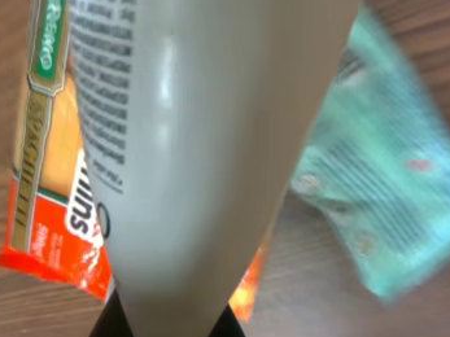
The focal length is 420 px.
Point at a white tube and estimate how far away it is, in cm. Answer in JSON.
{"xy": [213, 18], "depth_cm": 6.2}
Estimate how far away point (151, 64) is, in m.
0.064
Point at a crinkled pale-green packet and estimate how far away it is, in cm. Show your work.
Position in the image: (411, 196)
Endpoints: (327, 217), (440, 115)
Size in pixels = √((440 - 327)² + (217 - 115)²) = 152 px
Real size ≈ 6.6 cm
Depth = focal length · real size / size in pixels = 420 · 6.6 / 152 = 18.2 cm
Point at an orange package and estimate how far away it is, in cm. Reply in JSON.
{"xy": [55, 248], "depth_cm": 21.8}
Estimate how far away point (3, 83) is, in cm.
24.6
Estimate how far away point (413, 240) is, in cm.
18.9
